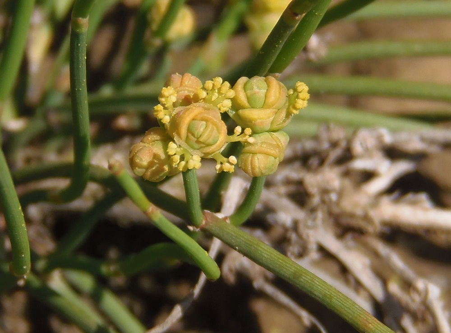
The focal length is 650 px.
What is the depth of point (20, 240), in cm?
6.6
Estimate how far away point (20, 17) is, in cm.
7.5
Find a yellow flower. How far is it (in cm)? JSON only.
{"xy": [198, 129], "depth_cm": 5.7}
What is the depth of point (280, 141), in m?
0.06
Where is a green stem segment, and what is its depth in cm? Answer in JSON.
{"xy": [165, 222], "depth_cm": 6.1}
